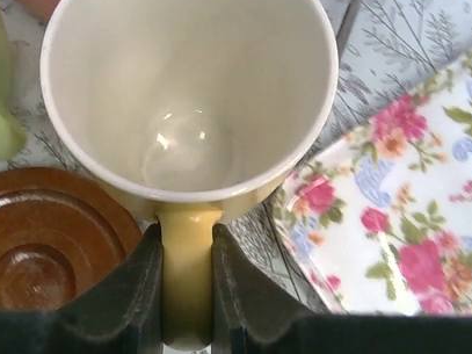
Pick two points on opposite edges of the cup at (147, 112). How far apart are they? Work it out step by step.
True span: about 7.2 cm
Endpoints: (41, 56), (280, 182)
Span in the image = sqrt((280 - 41)^2 + (182 - 56)^2) = 270 px
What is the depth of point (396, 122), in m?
0.234
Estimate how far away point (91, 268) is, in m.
0.207
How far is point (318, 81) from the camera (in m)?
0.132
